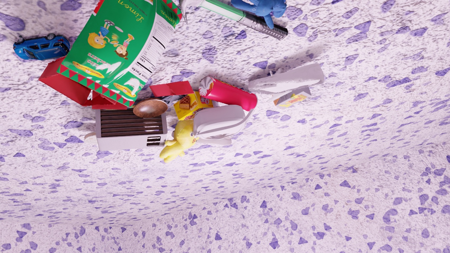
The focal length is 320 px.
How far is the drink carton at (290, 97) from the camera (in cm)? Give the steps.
Edge pixels: (275, 105), (309, 90)
Actual size parallel to the image plane ≈ 14.0 cm
Apparent size = √((309 - 275)² + (105 - 90)²) = 37 px
Depth = focal length × actual size / apparent size = 320 × 14.0 / 37 = 121.1 cm
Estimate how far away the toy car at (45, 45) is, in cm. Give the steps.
Edge pixels: (13, 49), (70, 44)
Actual size parallel to the image plane ≈ 13.2 cm
Apparent size = √((70 - 13)² + (49 - 44)²) = 57 px
Depth = focal length × actual size / apparent size = 320 × 13.2 / 57 = 74.1 cm
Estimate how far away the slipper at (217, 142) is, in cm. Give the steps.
Edge pixels: (171, 135), (231, 142)
Actual size parallel to the image plane ≈ 25.2 cm
Apparent size = √((231 - 171)² + (142 - 135)²) = 60 px
Depth = focal length × actual size / apparent size = 320 × 25.2 / 60 = 134.4 cm
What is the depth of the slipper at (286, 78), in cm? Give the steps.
Edge pixels: (248, 88), (323, 72)
Actual size parallel to the image plane ≈ 24.7 cm
Apparent size = √((323 - 248)² + (88 - 72)²) = 77 px
Depth = focal length × actual size / apparent size = 320 × 24.7 / 77 = 102.6 cm
